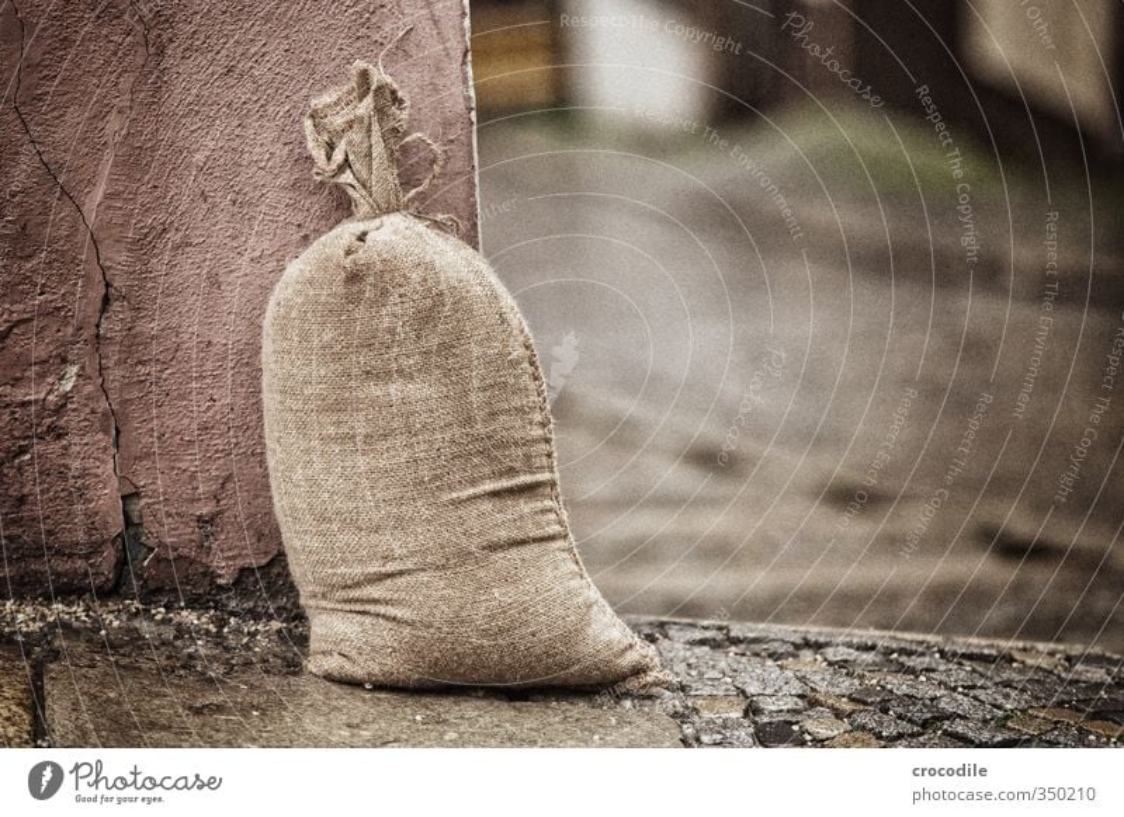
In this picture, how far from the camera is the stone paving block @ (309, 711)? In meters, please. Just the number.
1.467
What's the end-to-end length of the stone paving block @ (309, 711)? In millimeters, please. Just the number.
611
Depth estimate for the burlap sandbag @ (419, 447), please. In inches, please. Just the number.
58.0
